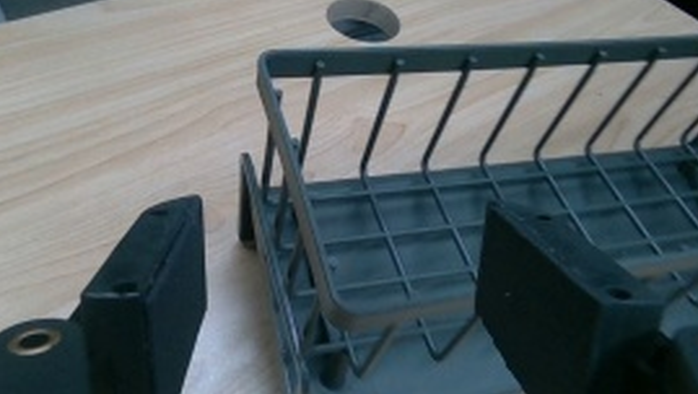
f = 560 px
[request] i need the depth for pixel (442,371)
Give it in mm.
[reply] 217 mm.
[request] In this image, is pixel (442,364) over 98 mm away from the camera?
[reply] Yes.
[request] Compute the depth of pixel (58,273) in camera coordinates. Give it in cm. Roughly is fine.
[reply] 22 cm.
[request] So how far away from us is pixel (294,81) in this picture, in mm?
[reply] 324 mm.
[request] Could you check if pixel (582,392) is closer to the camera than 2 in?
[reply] No.
